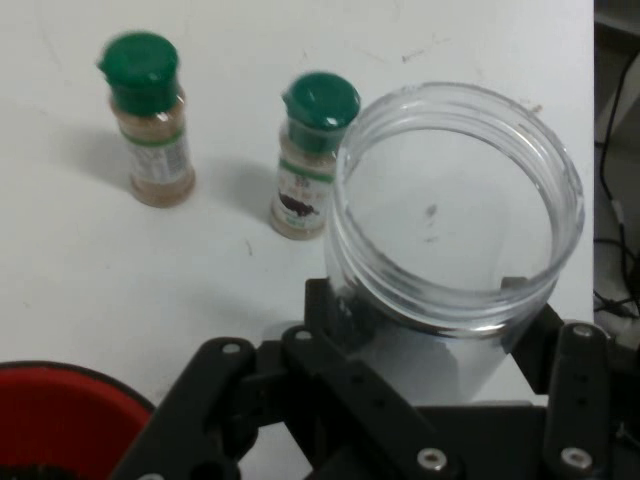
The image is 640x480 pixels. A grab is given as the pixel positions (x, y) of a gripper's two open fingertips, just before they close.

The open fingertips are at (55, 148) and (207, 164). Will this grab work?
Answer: No

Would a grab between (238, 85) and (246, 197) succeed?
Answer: No

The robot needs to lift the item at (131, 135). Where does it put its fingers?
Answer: [[85, 109], [205, 96]]

